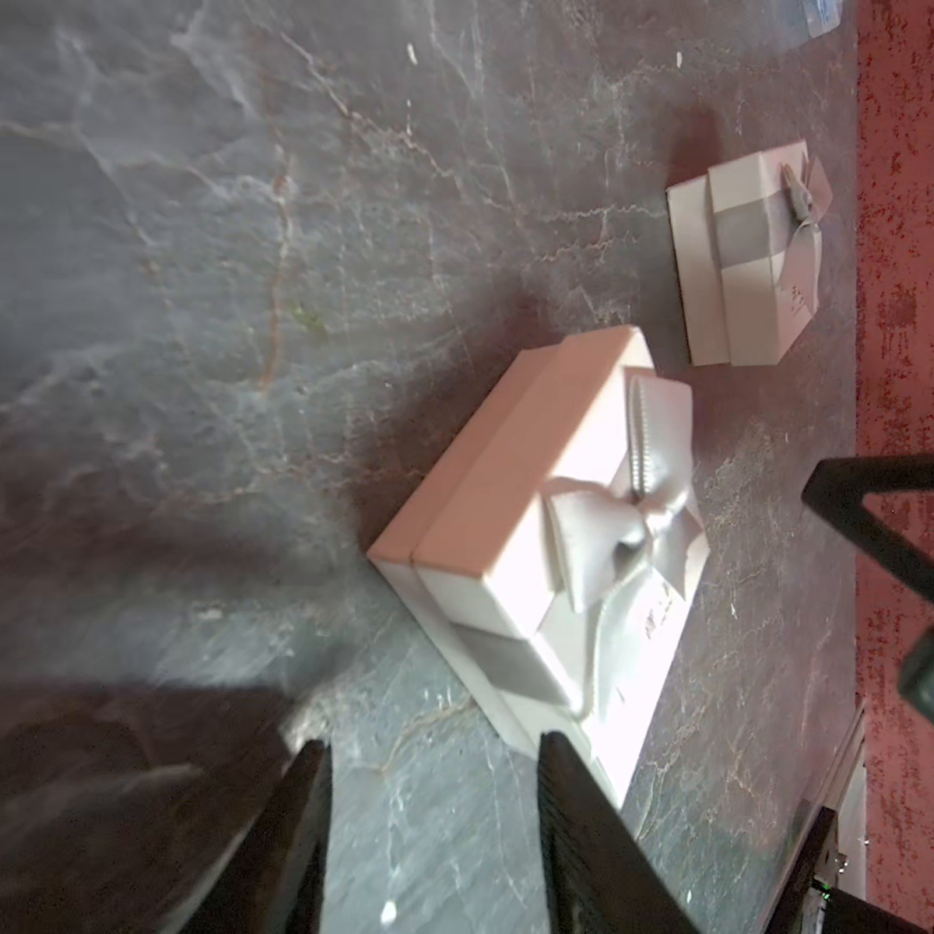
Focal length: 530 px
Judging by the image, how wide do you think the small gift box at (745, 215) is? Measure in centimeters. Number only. 6.2
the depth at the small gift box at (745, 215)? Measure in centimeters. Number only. 20.2
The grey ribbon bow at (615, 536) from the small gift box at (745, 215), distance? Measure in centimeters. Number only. 16.5
